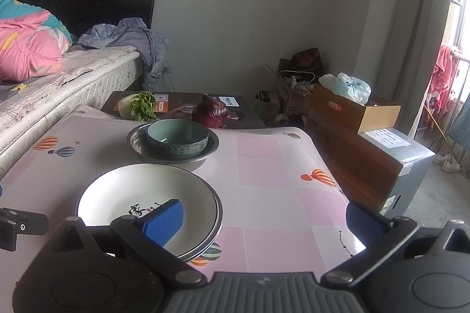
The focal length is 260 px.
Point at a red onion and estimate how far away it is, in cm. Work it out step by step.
Location: (211, 112)
Opposite edges: (197, 106), (224, 119)
Apparent span = sqrt((224 - 197)**2 + (119 - 106)**2) = 30 px
True span ~ 8.6 cm
Distance = focal length * true span / apparent span = 260 * 8.6 / 30 = 74.5 cm
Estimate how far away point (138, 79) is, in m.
1.59
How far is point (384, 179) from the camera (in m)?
0.90
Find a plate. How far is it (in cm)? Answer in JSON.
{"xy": [137, 189], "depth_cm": 34.6}
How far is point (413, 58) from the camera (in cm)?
128.1
